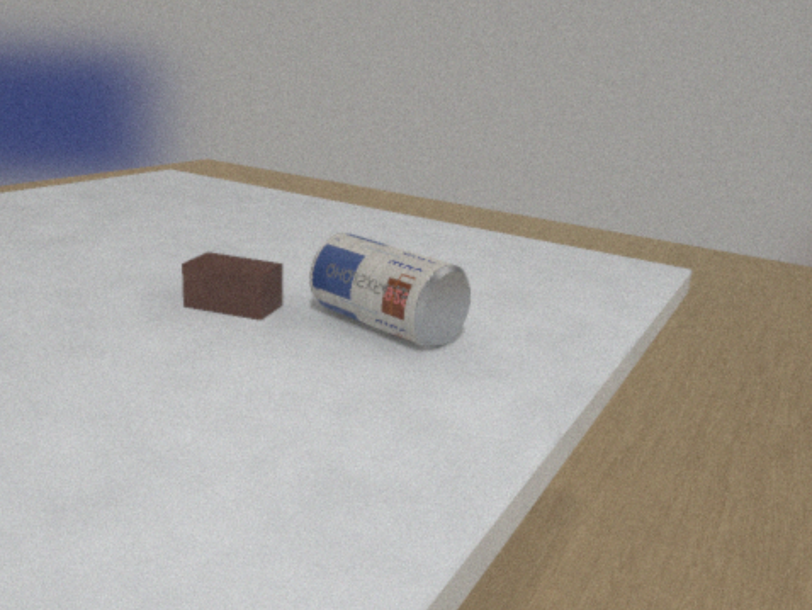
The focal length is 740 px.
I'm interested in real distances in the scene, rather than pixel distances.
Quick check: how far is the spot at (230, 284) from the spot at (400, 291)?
About 15 centimeters
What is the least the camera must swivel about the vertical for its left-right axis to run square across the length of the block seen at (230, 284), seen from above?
About 75°
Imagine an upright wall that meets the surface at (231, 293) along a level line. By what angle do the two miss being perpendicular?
About 90°
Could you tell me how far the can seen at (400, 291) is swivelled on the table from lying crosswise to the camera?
About 41°
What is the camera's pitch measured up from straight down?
About 71°
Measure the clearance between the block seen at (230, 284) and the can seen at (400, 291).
About 3 centimeters
